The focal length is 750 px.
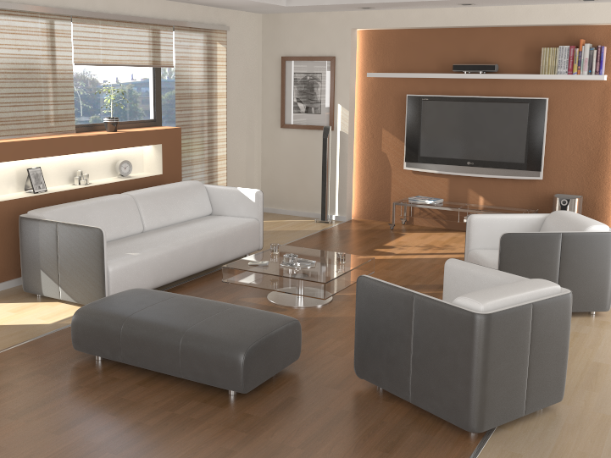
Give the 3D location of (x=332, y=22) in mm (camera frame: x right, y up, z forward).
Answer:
(321, 2459, 8895)

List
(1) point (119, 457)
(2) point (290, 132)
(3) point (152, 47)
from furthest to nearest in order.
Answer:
(2) point (290, 132), (3) point (152, 47), (1) point (119, 457)

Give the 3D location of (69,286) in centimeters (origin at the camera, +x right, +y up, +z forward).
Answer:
(-178, -43, 564)

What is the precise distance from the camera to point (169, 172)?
7.89 metres

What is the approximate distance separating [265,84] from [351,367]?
5.58m

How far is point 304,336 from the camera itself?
518 cm

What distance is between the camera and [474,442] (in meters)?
3.74

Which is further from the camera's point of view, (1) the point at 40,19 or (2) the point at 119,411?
(1) the point at 40,19

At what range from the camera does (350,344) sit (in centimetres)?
505

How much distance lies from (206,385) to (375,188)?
5.32 meters

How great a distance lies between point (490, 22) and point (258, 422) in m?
5.69

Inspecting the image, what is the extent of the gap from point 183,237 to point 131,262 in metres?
0.78

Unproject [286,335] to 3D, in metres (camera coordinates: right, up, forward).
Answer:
(-0.11, -0.63, 4.42)

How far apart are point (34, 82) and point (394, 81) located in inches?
169

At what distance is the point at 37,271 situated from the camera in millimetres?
5782

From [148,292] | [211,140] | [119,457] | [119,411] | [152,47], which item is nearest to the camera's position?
[119,457]

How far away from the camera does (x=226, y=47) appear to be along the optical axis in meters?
8.70

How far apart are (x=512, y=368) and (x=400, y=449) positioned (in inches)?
27.1

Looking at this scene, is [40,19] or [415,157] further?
[415,157]

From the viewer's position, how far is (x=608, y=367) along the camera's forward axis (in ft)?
15.5

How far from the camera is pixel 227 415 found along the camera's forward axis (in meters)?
3.97

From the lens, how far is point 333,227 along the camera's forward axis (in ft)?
29.1
